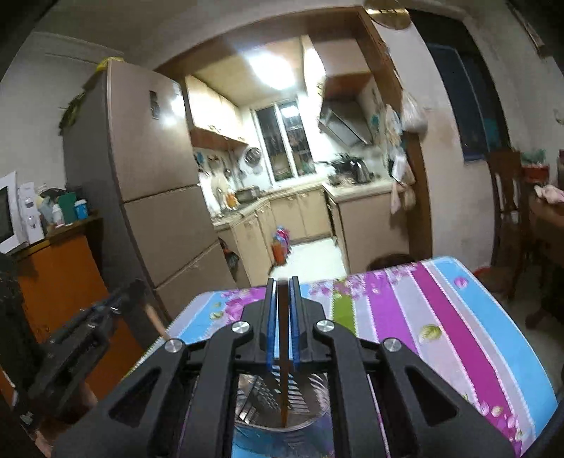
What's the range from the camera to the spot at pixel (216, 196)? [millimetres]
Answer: 2618 millimetres
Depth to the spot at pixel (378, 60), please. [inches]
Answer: 38 inches
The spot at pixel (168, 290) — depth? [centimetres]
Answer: 78 centimetres
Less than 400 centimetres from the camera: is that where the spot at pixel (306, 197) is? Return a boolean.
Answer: true
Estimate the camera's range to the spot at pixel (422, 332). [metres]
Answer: 0.28 metres
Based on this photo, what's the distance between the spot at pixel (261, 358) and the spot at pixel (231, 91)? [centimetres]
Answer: 308 centimetres
